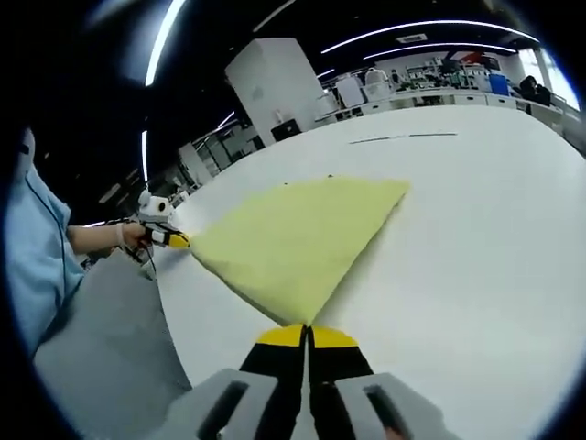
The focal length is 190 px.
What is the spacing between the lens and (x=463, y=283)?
9.4 centimetres

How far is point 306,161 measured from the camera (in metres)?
0.500

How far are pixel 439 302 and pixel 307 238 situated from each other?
0.452ft

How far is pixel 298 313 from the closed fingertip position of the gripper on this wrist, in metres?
0.015

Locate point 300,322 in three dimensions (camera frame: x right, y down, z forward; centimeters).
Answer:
(-0.2, 5.9, 12.3)

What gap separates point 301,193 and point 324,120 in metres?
2.837

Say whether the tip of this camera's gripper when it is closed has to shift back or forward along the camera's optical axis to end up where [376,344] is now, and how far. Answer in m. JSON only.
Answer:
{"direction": "back", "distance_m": 0.032}

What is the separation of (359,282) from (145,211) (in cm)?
46.6

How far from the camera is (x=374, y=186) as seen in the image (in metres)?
0.232

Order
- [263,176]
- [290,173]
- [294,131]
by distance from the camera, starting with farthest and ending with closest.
[294,131] > [263,176] > [290,173]

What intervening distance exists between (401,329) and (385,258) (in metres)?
0.062

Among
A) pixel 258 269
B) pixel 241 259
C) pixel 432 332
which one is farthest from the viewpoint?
pixel 241 259

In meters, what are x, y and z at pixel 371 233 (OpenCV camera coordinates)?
(0.059, -0.002, 0.164)

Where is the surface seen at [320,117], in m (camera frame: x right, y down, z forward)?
(0.235, -1.669, 2.370)

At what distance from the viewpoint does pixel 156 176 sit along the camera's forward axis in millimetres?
4257

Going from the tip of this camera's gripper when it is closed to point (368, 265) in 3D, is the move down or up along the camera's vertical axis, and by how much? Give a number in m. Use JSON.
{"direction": "up", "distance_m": 0.031}

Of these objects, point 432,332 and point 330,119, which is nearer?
point 432,332

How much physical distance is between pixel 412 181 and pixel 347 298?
0.176m

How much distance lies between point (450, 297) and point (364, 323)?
0.060 metres

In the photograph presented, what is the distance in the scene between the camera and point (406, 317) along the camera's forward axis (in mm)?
100

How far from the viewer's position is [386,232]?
166 mm

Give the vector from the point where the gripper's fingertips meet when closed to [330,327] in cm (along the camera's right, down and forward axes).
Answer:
(0.6, 0.7, -0.8)

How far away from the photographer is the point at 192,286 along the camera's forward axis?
0.786 ft

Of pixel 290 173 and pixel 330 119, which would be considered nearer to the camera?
pixel 290 173

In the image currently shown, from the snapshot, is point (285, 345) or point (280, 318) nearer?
point (285, 345)

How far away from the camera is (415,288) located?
11.2cm

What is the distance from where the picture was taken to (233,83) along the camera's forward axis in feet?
8.067
